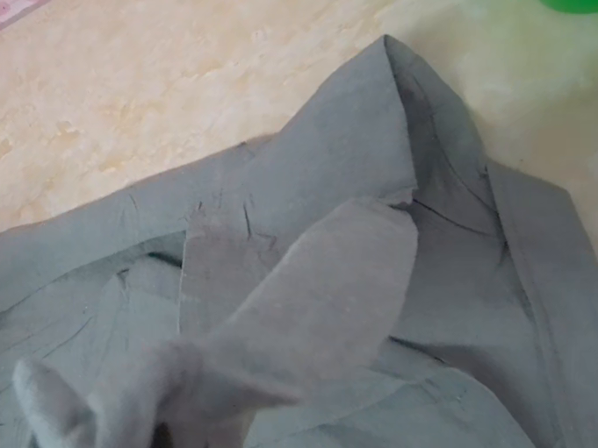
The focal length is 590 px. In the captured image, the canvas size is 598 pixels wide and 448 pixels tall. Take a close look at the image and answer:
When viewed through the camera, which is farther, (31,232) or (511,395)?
(31,232)

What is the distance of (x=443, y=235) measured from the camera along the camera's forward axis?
1.435 ft

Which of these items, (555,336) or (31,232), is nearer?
(555,336)

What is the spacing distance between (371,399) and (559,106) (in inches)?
8.57

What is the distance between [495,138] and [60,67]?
1.686 ft

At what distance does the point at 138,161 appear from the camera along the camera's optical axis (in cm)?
59.7

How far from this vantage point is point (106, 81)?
65.5 cm

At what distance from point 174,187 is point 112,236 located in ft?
0.27

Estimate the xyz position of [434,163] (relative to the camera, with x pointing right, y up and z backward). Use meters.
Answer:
(0.085, 0.042, -0.452)

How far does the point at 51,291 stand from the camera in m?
0.58

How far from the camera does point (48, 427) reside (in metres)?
0.08

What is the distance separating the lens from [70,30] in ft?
2.38

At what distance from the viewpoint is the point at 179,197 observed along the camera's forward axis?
1.794 feet

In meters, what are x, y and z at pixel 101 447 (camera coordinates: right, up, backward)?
(-0.027, -0.029, -0.081)

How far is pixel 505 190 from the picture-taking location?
43.0 cm

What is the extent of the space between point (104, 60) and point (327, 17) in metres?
0.28

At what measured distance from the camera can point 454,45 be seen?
495 millimetres

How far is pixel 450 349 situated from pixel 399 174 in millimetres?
105

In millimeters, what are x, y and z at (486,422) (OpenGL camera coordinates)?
(93, -98, -395)

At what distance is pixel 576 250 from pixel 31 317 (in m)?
0.47
